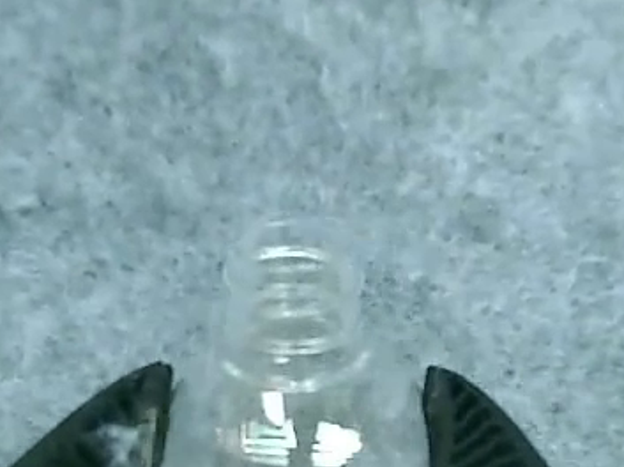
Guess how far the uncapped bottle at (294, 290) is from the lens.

12.9 cm

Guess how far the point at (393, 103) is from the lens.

12.1 cm

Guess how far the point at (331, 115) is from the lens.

12.2 cm

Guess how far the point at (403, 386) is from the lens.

13.3 cm

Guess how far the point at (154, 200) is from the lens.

12.6 cm

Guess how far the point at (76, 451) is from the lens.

9.9 cm

